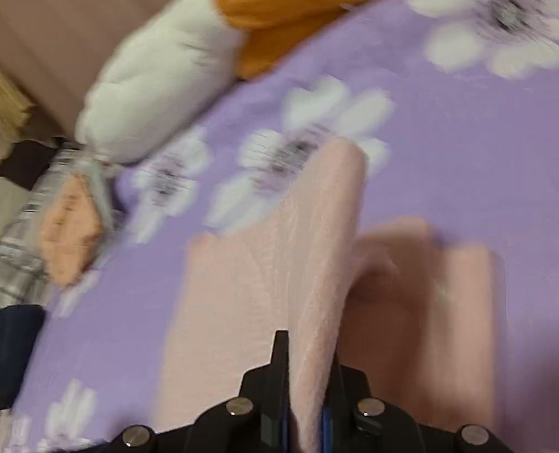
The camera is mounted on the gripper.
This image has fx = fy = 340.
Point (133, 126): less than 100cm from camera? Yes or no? Yes
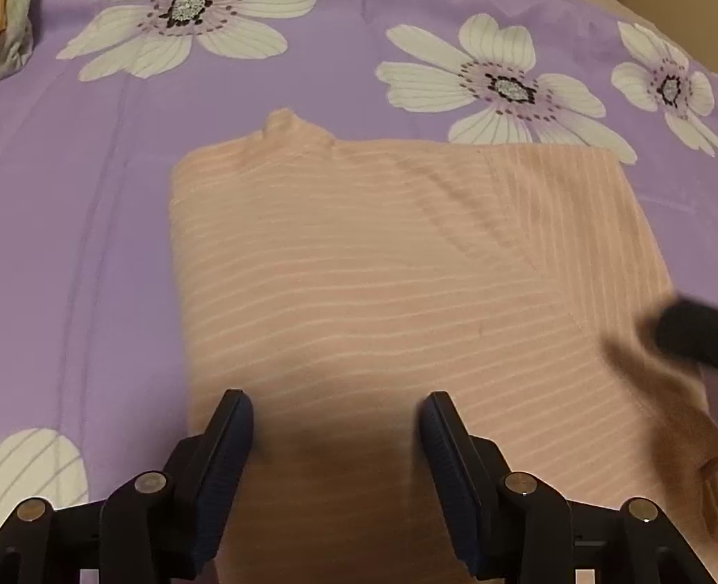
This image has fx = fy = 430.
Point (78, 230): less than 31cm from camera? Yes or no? Yes
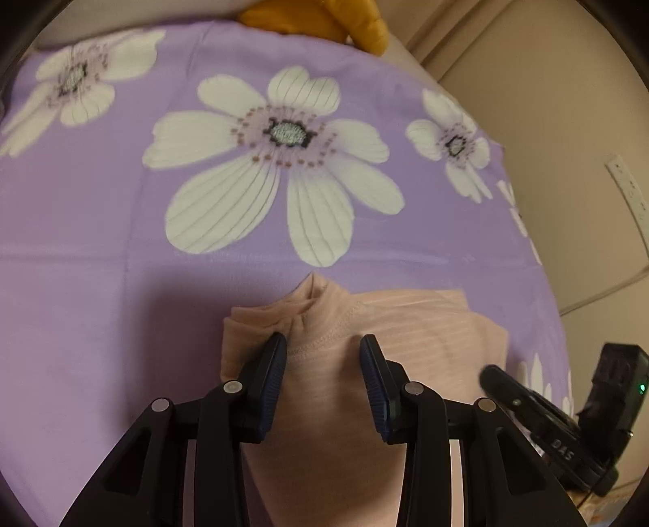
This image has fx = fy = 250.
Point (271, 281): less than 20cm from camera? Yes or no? Yes
